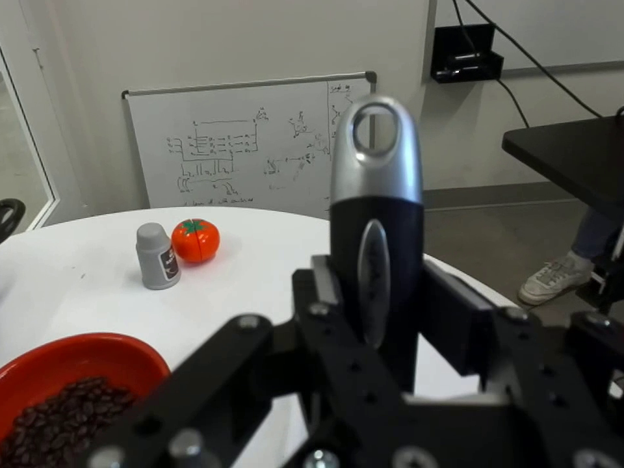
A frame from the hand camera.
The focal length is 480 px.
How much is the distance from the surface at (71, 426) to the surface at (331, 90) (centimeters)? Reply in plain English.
approx 171.3cm
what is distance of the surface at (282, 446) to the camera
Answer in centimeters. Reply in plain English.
33.0cm from the camera.
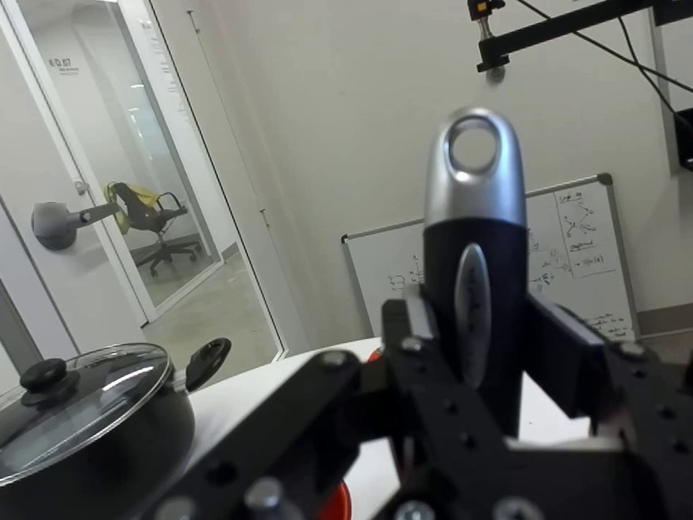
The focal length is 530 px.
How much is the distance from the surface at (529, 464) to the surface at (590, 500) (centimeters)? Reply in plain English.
approx 1.1cm
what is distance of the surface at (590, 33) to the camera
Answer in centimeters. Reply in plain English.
163.7cm from the camera.
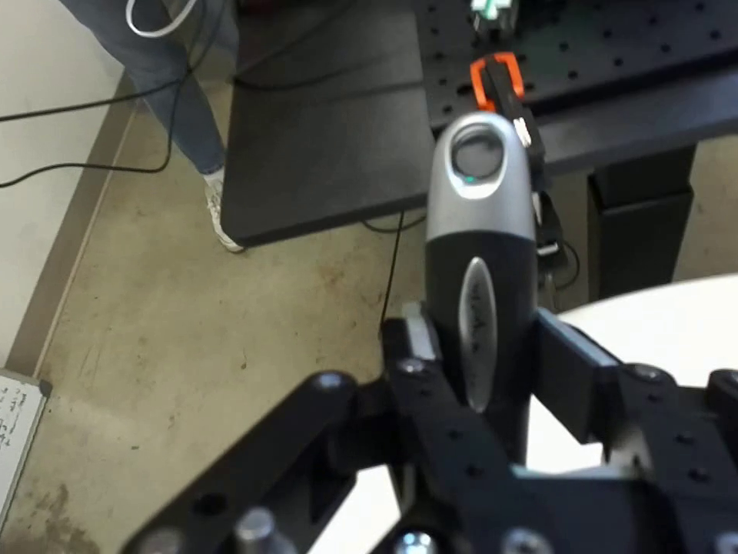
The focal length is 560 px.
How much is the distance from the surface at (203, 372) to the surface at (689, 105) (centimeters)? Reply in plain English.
approx 143.2cm
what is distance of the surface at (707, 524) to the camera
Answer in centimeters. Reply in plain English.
7.4cm from the camera.
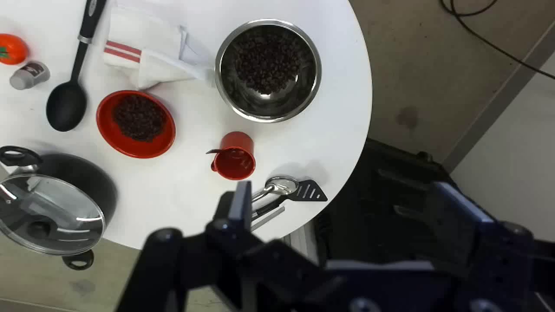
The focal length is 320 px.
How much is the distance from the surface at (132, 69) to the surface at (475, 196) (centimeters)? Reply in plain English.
approx 156.9cm
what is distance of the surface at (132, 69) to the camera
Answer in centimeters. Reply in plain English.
63.9cm from the camera.
